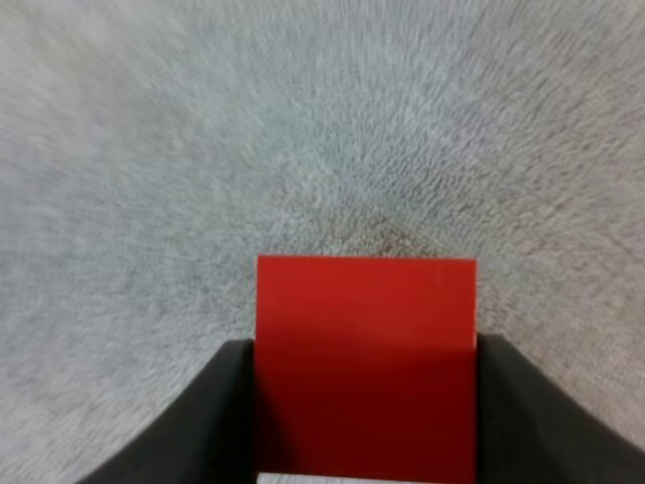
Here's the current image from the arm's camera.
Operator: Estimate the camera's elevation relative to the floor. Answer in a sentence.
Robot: The lens's height over the floor is 225 mm.
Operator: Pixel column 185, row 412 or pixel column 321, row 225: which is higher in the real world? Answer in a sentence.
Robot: The one that's higher is pixel column 185, row 412.
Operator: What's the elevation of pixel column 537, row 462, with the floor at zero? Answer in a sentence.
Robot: Pixel column 537, row 462 is 136 mm above the floor.
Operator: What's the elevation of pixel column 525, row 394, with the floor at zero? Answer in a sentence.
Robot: Pixel column 525, row 394 is 124 mm above the floor.
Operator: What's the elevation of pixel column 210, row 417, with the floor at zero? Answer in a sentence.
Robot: Pixel column 210, row 417 is 132 mm above the floor.
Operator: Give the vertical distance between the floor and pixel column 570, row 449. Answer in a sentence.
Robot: Relative to the floor, the height of pixel column 570, row 449 is 140 mm.
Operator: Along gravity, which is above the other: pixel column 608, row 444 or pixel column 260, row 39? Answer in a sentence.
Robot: The one that's higher is pixel column 608, row 444.
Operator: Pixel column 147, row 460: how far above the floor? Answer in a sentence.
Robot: Relative to the floor, the height of pixel column 147, row 460 is 145 mm.
